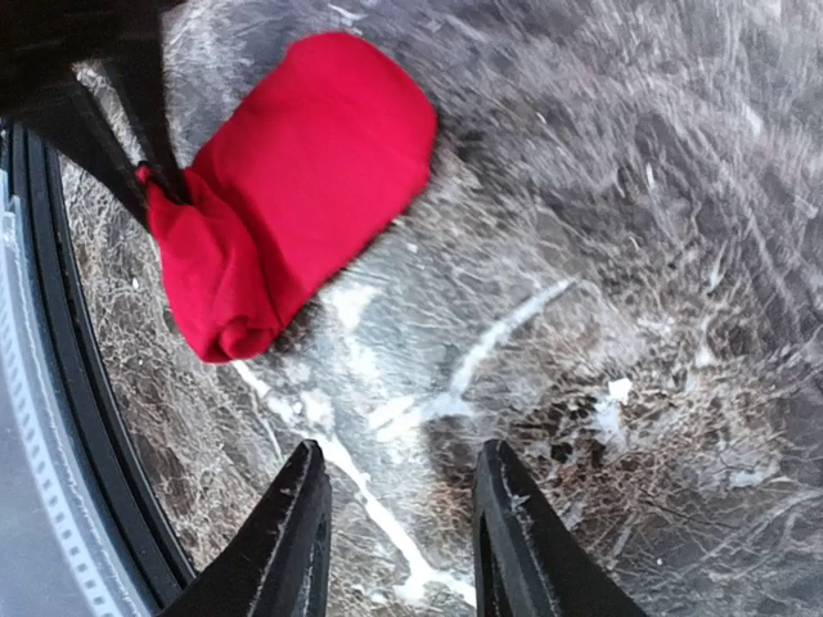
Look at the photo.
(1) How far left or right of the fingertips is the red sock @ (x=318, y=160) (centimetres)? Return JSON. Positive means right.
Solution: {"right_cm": -2.8}
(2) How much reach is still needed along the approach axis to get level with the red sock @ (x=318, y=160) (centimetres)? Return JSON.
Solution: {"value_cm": 8.5}
